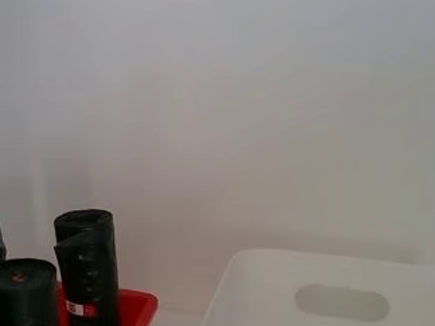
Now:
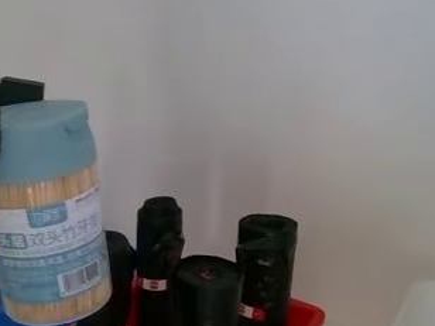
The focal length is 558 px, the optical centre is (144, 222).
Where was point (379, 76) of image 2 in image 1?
[172, 66]
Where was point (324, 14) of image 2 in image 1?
[113, 11]
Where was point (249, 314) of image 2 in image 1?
[80, 311]
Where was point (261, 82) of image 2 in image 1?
[66, 82]
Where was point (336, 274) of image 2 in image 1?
[167, 259]
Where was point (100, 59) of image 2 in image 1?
out of view
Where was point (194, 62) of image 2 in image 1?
out of view
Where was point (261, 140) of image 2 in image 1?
[76, 139]
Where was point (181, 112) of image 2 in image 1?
out of view
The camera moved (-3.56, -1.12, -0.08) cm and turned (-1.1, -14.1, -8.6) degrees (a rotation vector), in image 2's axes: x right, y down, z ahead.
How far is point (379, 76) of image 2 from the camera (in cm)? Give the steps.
Match in image 1: (172, 66)
Lens distortion: small
With the camera's turn undone = (172, 66) rotated by (1.1, 14.1, 8.6) degrees = (340, 63)
Disparity in x = 340 - 379 = -39 px
Pixels from centre = 340 - 144 = 196 px
Depth = (focal length * move right - pixels from centre * move ahead) / disparity = (558 * (-3.56) - 196 * (-0.08)) / (-39) = (-1986.48 - (-15.68)) / (-39) = -1970.8 / (-39) = 50.5 cm
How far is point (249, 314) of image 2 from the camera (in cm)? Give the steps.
Match in image 1: (80, 311)
Lens distortion: small
With the camera's turn undone = (80, 311) rotated by (1.1, 14.1, 8.6) degrees = (206, 300)
Disparity in x = 206 - 249 = -43 px
Pixels from centre = 206 - 144 = 62 px
Depth = (focal length * move right - pixels from centre * move ahead) / disparity = (558 * (-3.56) - 62 * (-0.08)) / (-43) = (-1986.48 - (-4.96)) / (-43) = -1981.52 / (-43) = 46.1 cm
